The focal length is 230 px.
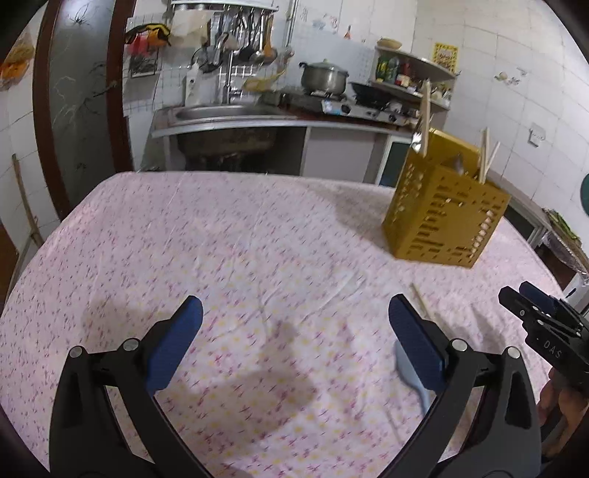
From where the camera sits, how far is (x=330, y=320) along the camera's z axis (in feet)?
0.62

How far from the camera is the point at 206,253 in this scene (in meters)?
0.23

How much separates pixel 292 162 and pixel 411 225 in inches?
34.82

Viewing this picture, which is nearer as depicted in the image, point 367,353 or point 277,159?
point 367,353

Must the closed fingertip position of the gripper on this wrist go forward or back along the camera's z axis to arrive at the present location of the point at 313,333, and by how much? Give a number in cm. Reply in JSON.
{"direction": "forward", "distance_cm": 4.6}

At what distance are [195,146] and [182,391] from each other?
2.812ft

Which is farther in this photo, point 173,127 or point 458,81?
point 458,81

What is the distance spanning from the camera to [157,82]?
0.84 m

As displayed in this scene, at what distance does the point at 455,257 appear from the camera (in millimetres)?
260

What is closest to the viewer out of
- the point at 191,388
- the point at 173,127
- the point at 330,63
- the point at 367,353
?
the point at 191,388

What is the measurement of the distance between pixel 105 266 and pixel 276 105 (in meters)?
1.24

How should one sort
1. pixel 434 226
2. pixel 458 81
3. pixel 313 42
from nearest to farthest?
pixel 434 226 < pixel 313 42 < pixel 458 81

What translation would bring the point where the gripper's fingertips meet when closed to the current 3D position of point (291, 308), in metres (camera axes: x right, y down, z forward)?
(-0.003, 0.030, 0.062)

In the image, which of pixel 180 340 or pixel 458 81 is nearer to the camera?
pixel 180 340

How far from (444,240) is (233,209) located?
28.1 centimetres

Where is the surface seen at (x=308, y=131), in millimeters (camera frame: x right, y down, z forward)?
(60, -436, 898)

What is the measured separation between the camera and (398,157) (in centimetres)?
134.2

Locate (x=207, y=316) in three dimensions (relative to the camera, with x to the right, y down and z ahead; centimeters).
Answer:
(-7.2, 6.9, 17.2)

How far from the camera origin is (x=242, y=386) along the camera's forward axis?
0.434 feet

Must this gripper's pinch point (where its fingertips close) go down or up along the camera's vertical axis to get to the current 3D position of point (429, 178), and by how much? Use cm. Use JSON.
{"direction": "up", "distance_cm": 9.4}

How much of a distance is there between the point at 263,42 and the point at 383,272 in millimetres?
1303

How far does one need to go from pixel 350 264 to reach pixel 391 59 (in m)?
1.94

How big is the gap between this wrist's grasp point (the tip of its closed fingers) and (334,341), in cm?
7.6

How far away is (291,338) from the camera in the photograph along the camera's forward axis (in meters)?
0.17

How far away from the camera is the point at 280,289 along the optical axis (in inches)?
8.16

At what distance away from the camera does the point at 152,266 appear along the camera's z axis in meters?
0.20

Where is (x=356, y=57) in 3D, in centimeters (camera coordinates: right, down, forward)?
(48.1, -136.2, 130.3)
